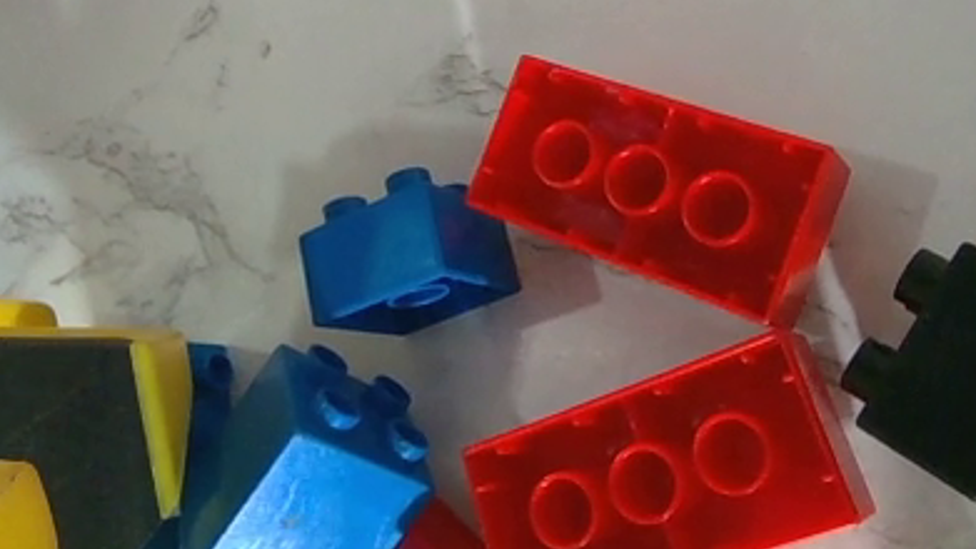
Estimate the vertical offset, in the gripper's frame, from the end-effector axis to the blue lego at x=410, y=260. down by 2.5 centimeters
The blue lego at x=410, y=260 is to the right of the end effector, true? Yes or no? no
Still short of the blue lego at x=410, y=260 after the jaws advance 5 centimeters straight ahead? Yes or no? yes
